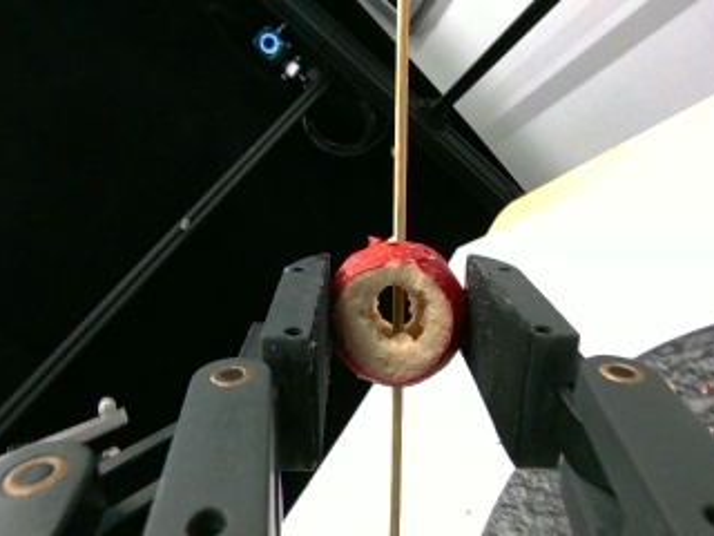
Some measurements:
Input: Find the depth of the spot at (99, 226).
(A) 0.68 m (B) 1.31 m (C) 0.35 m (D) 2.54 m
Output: B
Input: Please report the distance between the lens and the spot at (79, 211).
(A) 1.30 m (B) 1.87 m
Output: A
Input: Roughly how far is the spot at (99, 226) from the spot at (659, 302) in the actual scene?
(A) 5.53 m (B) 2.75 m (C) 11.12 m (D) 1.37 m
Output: D
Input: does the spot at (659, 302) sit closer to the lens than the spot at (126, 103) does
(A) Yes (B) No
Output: A
